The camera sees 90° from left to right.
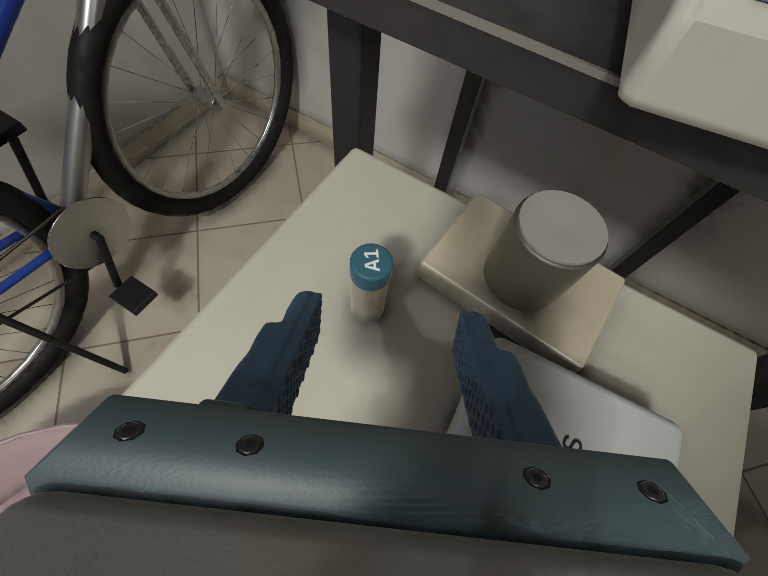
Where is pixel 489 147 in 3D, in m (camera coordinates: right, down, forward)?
(0.253, -0.337, 0.925)

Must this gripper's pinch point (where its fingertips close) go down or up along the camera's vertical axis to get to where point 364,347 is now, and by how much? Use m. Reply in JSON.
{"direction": "down", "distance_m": 0.024}

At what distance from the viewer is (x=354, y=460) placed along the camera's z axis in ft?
0.218

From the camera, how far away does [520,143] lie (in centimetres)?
87.3

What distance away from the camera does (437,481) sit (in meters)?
0.065

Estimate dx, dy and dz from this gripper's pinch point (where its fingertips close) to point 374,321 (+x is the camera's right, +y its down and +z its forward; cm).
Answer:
(-0.8, 0.8, 9.3)

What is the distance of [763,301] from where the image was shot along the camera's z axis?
0.852 m

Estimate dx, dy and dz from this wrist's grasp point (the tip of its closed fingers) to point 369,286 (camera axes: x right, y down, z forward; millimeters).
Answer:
(-10, -15, 43)

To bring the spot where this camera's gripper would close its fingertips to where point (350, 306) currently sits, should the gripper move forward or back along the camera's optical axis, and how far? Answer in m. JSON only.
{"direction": "forward", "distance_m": 0.097}

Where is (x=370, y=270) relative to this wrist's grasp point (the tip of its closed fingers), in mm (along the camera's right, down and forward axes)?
(-9, -24, 39)

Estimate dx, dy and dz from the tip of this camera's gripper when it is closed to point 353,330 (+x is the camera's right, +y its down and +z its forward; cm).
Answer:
(-2.2, 1.3, 8.9)

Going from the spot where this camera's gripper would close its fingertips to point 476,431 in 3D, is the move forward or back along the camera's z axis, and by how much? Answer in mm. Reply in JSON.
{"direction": "back", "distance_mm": 48}

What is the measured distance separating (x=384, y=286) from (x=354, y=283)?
1.7 cm

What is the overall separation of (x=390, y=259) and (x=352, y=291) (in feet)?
0.117

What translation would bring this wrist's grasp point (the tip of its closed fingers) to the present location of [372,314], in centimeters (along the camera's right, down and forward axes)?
(-0.9, 0.2, 8.0)

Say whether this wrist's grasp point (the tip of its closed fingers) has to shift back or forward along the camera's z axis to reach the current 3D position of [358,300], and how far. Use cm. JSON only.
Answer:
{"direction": "forward", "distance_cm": 6.5}

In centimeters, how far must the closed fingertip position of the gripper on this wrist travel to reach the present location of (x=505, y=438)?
7.8

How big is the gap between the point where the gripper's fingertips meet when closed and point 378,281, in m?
0.044

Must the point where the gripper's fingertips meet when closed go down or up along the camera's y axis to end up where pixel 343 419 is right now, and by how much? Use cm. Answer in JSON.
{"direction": "down", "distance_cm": 6.3}

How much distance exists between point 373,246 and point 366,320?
0.200ft
